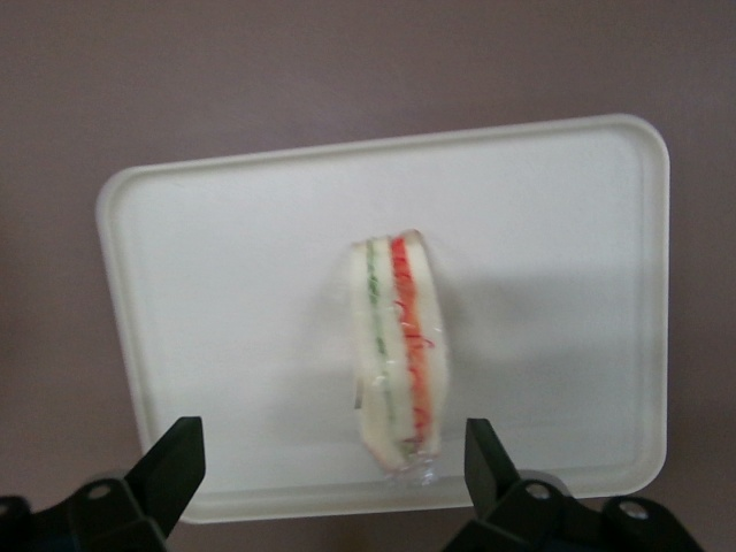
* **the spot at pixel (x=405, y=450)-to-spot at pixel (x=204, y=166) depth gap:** 55 millimeters.
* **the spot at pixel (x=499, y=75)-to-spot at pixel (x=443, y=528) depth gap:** 54 millimeters.
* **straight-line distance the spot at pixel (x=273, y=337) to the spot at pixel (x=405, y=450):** 128 millimeters.
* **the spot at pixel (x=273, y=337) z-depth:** 321 millimeters.
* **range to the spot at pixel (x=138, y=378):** 331 millimeters.
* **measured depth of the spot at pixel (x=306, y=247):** 310 millimeters.
